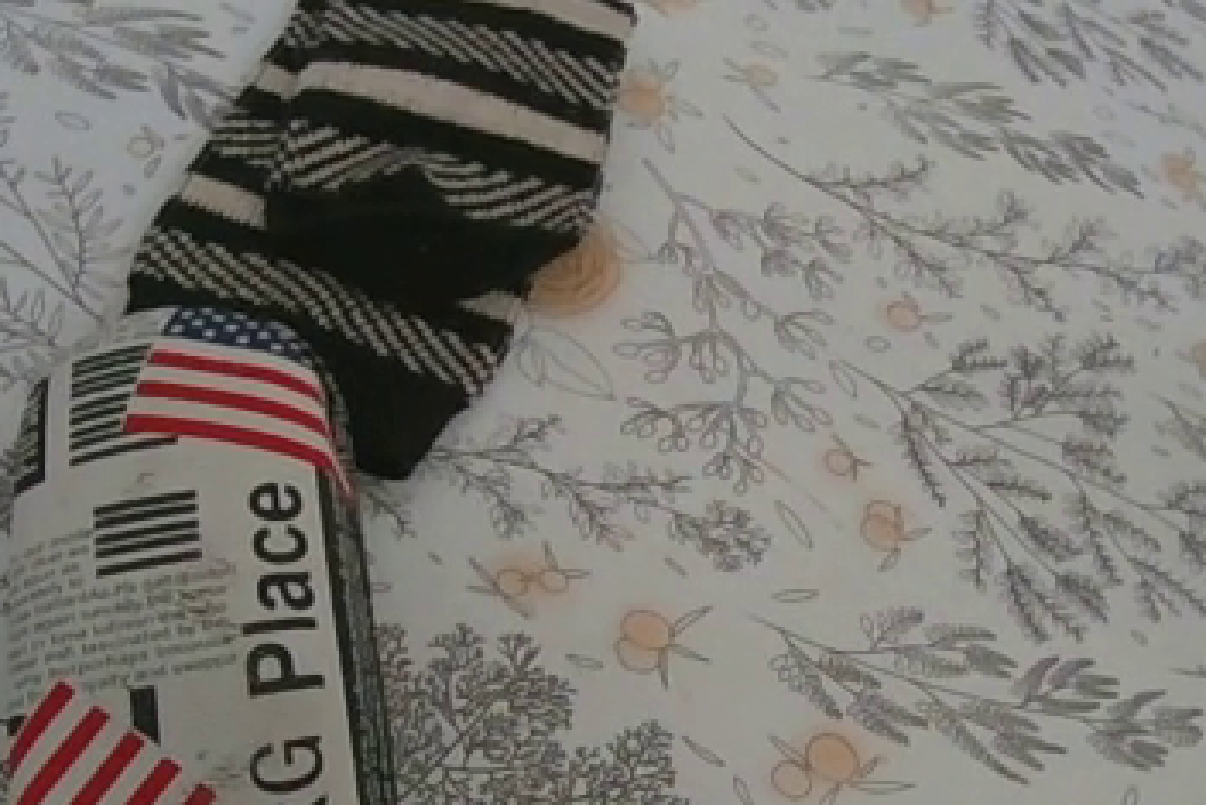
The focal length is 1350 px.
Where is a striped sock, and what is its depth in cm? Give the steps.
Location: (443, 142)
Edge pixels: (305, 65), (609, 133)
Apparent size = sqrt((609 - 305)**2 + (133 - 65)**2) = 312 px
Real size ~ 7.6 cm
Depth = focal length * real size / apparent size = 1350 * 7.6 / 312 = 32.9 cm
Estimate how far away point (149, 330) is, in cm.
26.3
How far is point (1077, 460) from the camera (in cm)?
35.2
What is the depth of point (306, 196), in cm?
31.2
